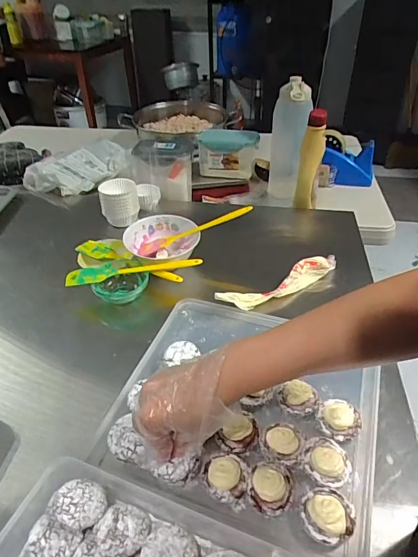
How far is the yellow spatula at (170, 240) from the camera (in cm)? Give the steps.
Endpoints: (138, 253), (248, 205)
True size ≈ 20.6 cm
Apparent size = √((248 − 138)² + (253 − 205)²) = 120 px
Focal length ≈ 410 px
Depth = focal length × true size / apparent size = 410 × 20.6 / 120 = 70.4 cm
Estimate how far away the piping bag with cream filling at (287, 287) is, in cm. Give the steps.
Endpoints: (216, 300), (333, 255)
True size ≈ 19.7 cm
Apparent size = √((333 − 216)² + (300 − 255)²) = 125 px
Depth = focal length × true size / apparent size = 410 × 19.7 / 125 = 64.6 cm
